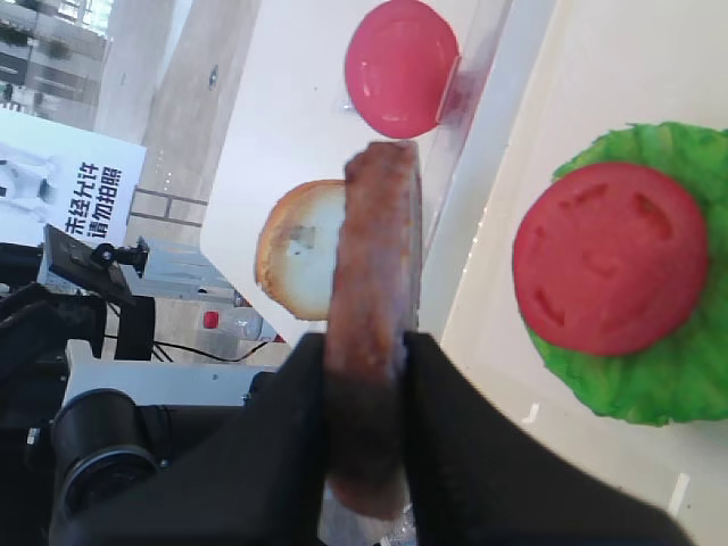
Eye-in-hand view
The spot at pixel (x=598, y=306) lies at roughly 22.6 centimetres from the camera.
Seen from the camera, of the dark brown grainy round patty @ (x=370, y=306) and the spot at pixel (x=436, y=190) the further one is the spot at pixel (x=436, y=190).
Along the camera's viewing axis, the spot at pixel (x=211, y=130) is 374.3 centimetres out.
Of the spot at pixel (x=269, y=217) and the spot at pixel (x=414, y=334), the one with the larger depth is the spot at pixel (x=269, y=217).
